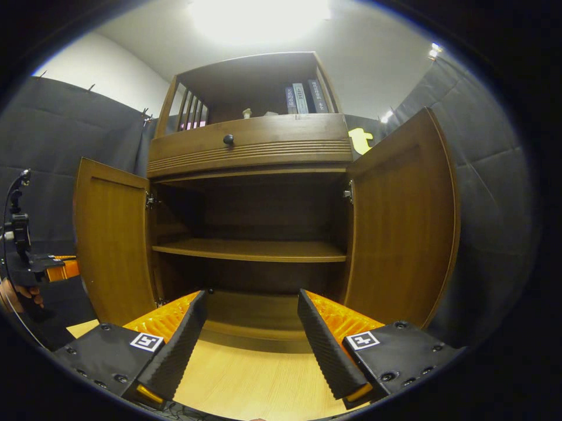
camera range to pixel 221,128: 16.9 inches
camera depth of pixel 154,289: 16.3 inches
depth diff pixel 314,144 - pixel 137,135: -21.4 inches
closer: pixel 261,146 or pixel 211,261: Pixel 261,146
